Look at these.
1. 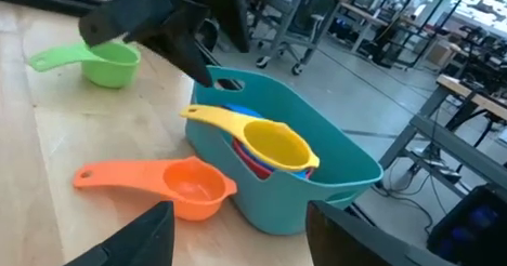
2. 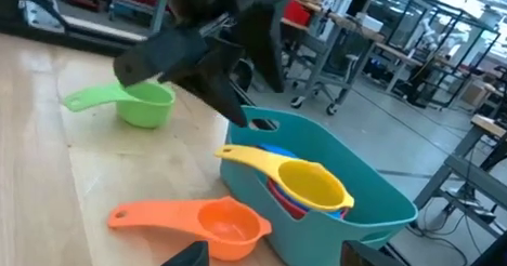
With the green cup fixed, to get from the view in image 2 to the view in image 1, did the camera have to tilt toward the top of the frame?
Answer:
No
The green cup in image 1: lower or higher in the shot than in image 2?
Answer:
Higher
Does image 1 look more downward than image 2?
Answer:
Yes
